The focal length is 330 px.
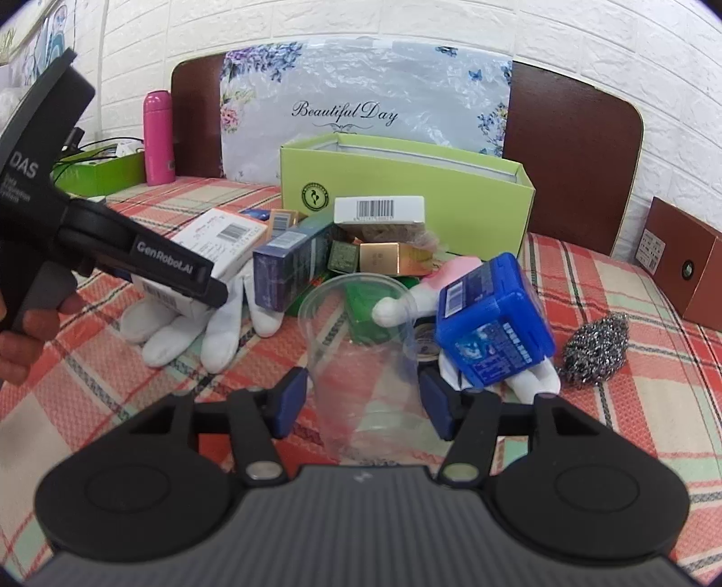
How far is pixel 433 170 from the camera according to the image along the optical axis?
305 mm

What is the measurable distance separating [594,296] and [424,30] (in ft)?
1.403

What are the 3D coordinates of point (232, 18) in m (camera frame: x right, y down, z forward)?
(-0.243, -0.515, 0.439)

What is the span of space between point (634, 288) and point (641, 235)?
17.0 centimetres

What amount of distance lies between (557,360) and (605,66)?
0.441 metres

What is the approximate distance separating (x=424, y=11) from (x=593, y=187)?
35.8 cm

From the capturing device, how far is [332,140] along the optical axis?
1.524 feet

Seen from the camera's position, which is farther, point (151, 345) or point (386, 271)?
point (386, 271)

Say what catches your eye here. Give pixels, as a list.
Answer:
- clear plastic cup [361,347]

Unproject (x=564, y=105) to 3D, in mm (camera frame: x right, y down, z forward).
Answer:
(279, -257, 346)

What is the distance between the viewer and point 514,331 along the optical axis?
0.166 m

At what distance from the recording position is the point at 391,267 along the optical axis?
0.235 metres

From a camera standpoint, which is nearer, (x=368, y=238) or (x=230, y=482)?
(x=230, y=482)

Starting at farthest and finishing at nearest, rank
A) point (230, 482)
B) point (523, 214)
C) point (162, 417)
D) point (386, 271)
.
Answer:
point (523, 214) → point (386, 271) → point (162, 417) → point (230, 482)

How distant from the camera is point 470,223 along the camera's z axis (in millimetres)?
320

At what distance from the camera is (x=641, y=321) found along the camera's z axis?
0.856 feet

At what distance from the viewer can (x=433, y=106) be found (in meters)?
0.413

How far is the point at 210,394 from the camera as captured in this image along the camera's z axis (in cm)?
17.2
